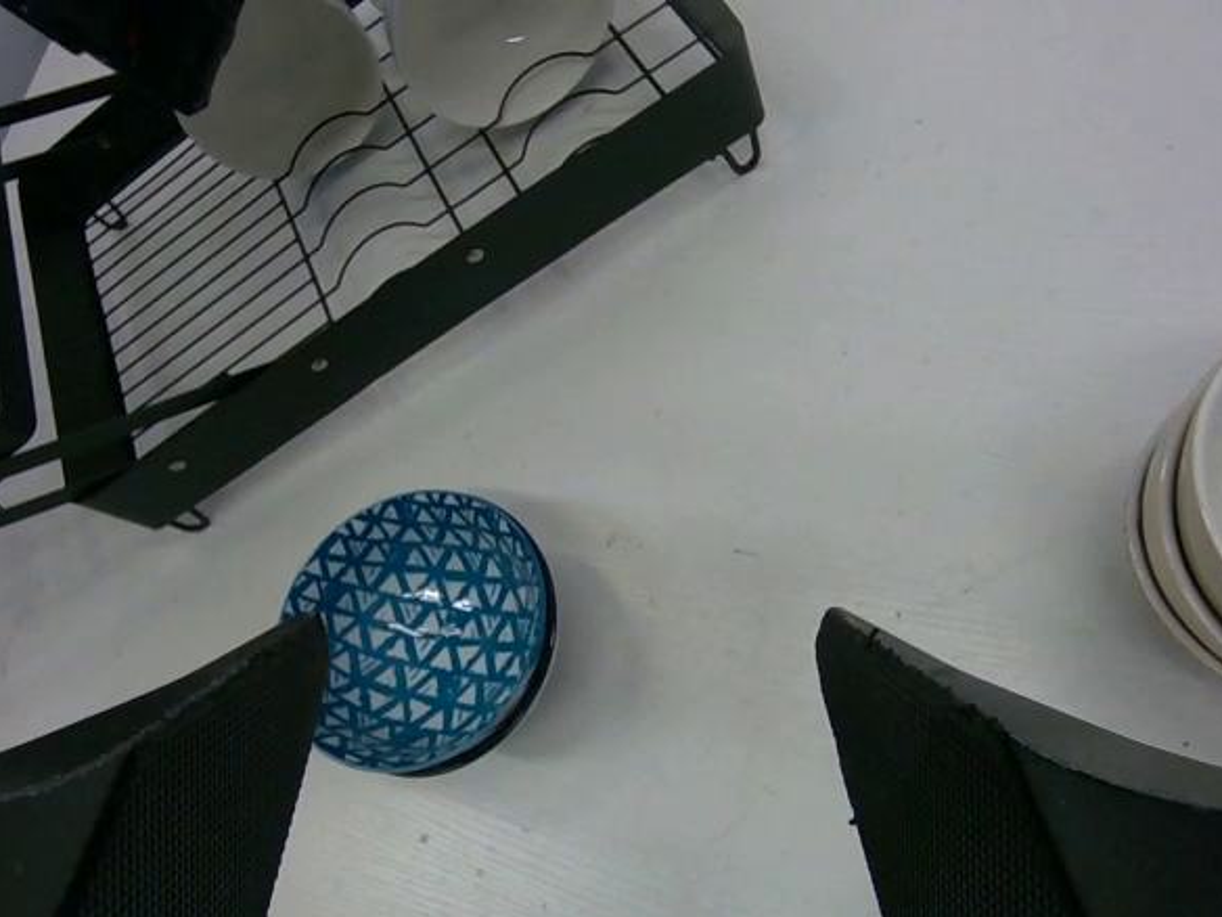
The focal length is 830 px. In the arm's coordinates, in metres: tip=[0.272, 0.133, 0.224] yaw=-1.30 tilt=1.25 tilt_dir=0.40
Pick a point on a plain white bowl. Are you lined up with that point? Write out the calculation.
Plain white bowl: pixel (1202, 532)
Spot straight below the gripper: (771, 723)
Gap right in the image: about 0.129 m
Gap up in the image: about 0.032 m
Image right, in the arm's axes = (cos(yaw), sin(yaw)) = (cos(-1.30), sin(-1.30)) = (0.267, -0.964)
Image up, in the arm's axes = (-sin(yaw), cos(yaw)) = (0.964, 0.267)
Move = gap right * image right + gap up * image up = 0.129 * (0.267, -0.964) + 0.032 * (0.964, 0.267) = (0.065, -0.116) m
New position = tip + move = (0.272, 0.133) + (0.065, -0.116) = (0.337, 0.017) m
Length of the move = sqrt(0.065^2 + (-0.116)^2) = 0.133 m
Lined up (within 0.02 m)? 0.133 >= 0.02, so no
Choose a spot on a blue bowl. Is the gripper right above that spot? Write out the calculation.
Blue bowl: pixel (430, 587)
Spot straight below the gripper: (771, 723)
Gap right in the image: about -0.145 m
Gap up in the image: about 0.063 m
Image right, in the arm's axes = (cos(yaw), sin(yaw)) = (cos(-1.30), sin(-1.30)) = (0.267, -0.964)
Image up, in the arm's axes = (-sin(yaw), cos(yaw)) = (0.964, 0.267)
Move = gap right * image right + gap up * image up = -0.145 * (0.267, -0.964) + 0.063 * (0.964, 0.267) = (0.022, 0.157) m
New position = tip + move = (0.272, 0.133) + (0.022, 0.157) = (0.294, 0.290) m
Length of the move = sqrt(0.022^2 + 0.157^2) = 0.159 m
Lined up (within 0.02 m)? 0.159 >= 0.02, so no
